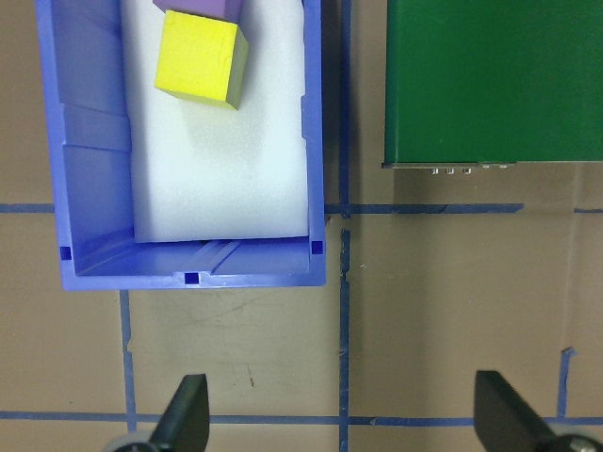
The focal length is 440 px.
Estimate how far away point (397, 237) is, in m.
0.455
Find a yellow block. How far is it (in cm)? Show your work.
Location: (200, 58)
Edges: (160, 52), (244, 67)
Apparent size = √((244 - 160)² + (67 - 52)²) = 85 px
Physical size ≈ 7.0 cm
Distance = focal length · physical size / apparent size = 440 · 7.0 / 85 = 36.2 cm
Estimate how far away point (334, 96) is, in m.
0.438
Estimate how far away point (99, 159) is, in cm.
36.7
